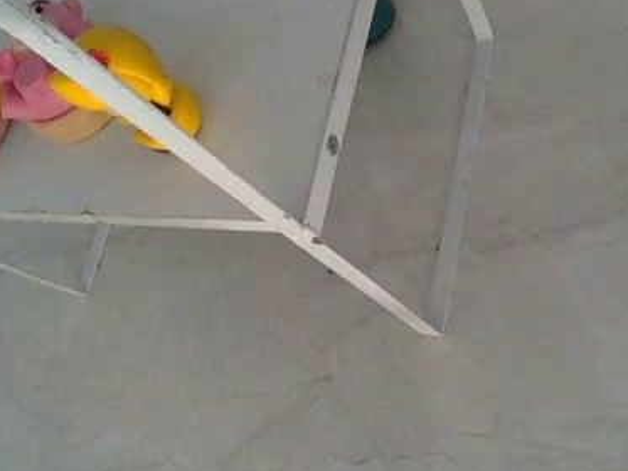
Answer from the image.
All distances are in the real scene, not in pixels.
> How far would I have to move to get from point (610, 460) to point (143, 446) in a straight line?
291 millimetres
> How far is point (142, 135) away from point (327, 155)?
80 millimetres
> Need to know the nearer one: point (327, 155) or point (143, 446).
point (327, 155)
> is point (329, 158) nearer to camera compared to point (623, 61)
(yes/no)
yes
